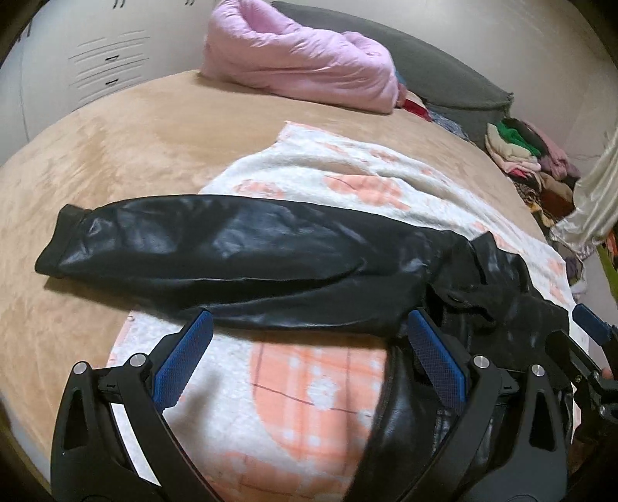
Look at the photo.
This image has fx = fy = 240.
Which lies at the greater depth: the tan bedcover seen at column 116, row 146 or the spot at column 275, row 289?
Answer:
the tan bedcover seen at column 116, row 146
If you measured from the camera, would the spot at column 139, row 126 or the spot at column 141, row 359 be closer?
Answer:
the spot at column 141, row 359
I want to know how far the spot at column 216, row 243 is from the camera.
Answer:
20.7 centimeters
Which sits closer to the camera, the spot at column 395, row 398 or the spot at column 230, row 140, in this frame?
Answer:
the spot at column 395, row 398
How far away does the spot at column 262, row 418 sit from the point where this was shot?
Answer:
13.2 centimeters
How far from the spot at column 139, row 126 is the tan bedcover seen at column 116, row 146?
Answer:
9.8 centimeters
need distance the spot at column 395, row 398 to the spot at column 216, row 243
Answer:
20.4 centimeters
